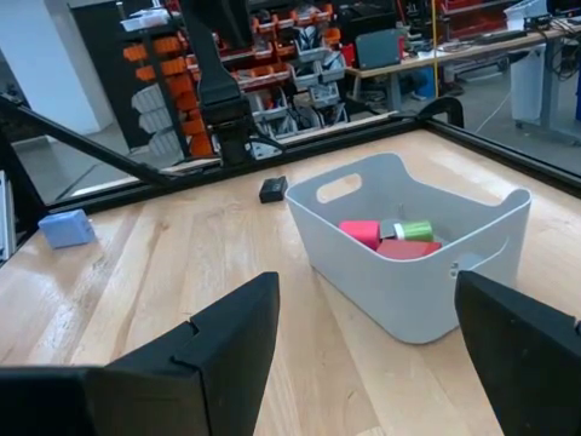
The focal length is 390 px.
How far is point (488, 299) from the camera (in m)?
0.087
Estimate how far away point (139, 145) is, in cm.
420.8
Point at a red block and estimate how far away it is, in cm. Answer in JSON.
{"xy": [363, 230], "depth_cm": 38.8}
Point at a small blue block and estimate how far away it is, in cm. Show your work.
Position in the image: (67, 228)
Endpoints: (44, 233), (90, 225)
Span in pixels = sqrt((90 - 44)^2 + (233 - 225)^2) = 47 px
True span ≈ 6.6 cm
Depth = focal length * true span / span in pixels = 390 * 6.6 / 47 = 54.8 cm
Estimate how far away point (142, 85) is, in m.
3.660
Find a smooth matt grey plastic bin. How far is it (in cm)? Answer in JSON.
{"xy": [401, 290], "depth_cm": 25.9}
